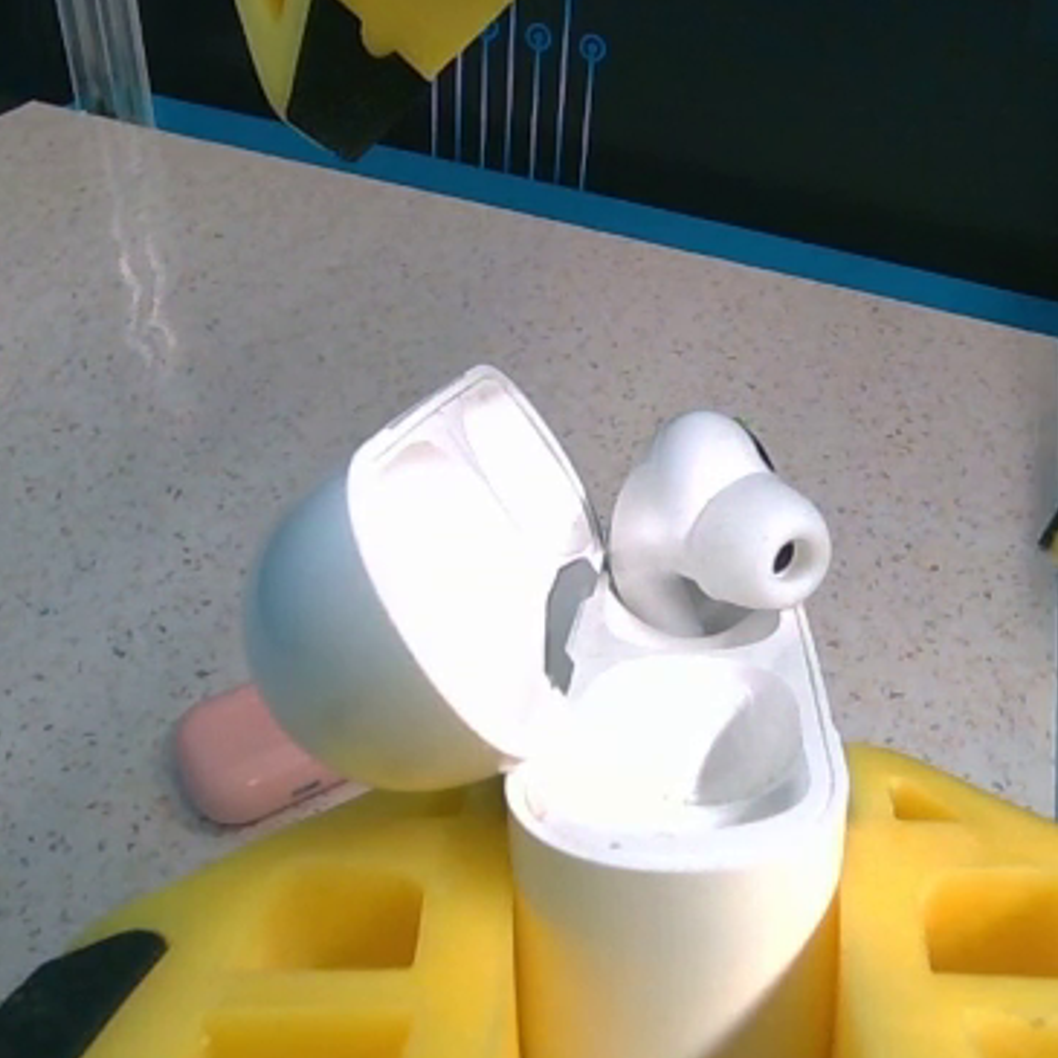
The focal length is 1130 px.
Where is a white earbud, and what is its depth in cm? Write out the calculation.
Location: (711, 543)
Edge pixels: (627, 608), (774, 477)
Size in pixels = sqrt((774 - 627)^2 + (608 - 477)^2) = 197 px
Physical size ≈ 1.4 cm
Distance from the camera = focal length * physical size / size in pixels = 1130 * 1.4 / 197 = 8.0 cm
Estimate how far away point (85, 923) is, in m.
0.31
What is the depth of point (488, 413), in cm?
8.3
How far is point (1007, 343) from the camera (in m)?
0.63
